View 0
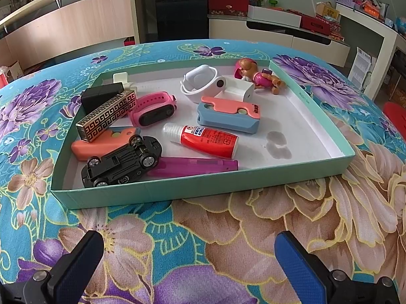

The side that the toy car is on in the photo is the left.
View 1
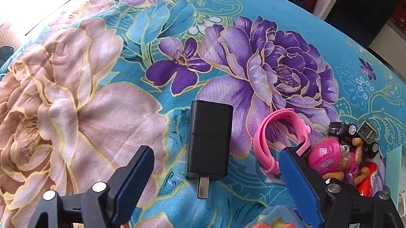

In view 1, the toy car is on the right.
